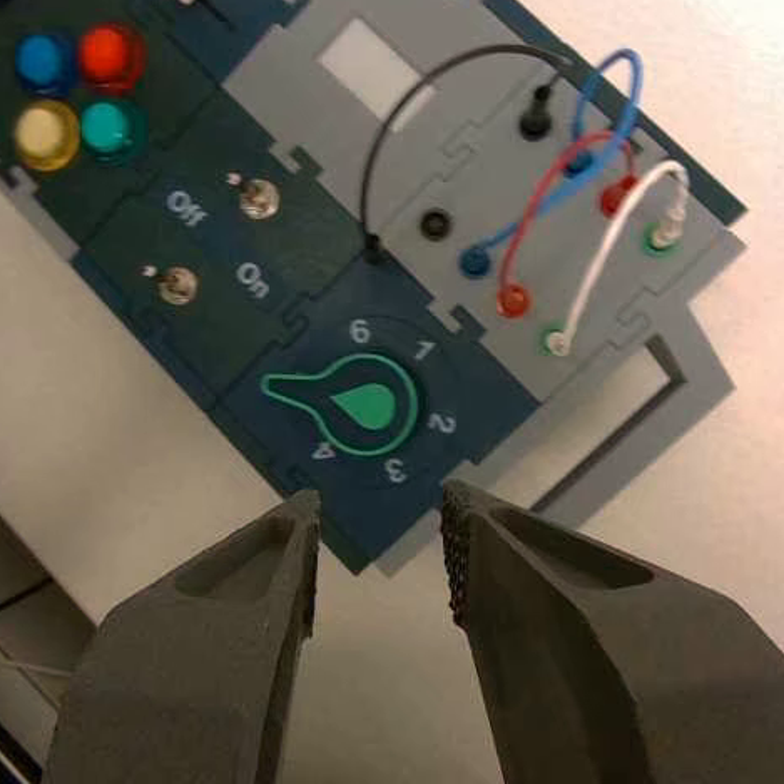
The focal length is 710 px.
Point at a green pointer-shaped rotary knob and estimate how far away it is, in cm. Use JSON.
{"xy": [356, 398], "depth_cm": 28.9}
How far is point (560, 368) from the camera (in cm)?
29.1
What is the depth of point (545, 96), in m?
0.276
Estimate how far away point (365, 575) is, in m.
0.402
